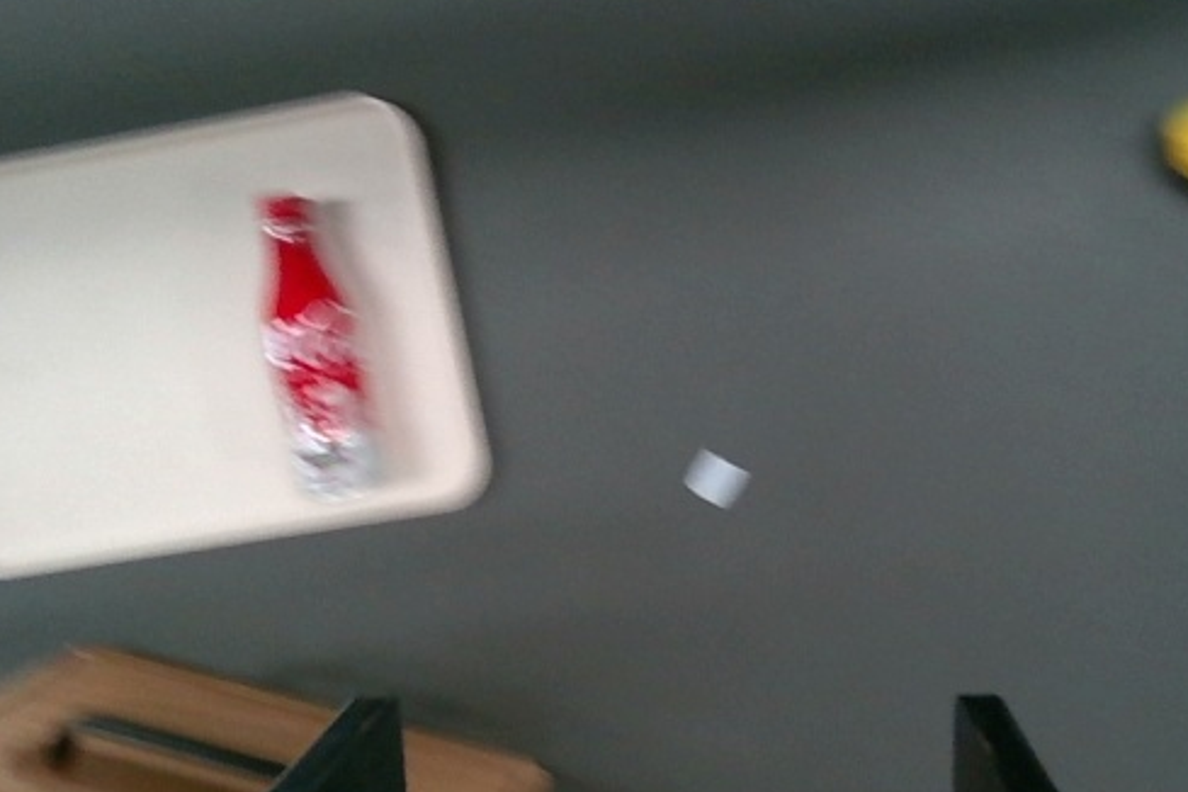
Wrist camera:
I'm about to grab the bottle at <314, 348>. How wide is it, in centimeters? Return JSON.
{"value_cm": 5}

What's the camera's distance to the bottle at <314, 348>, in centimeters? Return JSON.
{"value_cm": 57}

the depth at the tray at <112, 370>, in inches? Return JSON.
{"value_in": 25}

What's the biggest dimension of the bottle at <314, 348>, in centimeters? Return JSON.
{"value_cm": 19}

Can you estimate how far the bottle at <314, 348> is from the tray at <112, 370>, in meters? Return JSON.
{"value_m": 0.17}

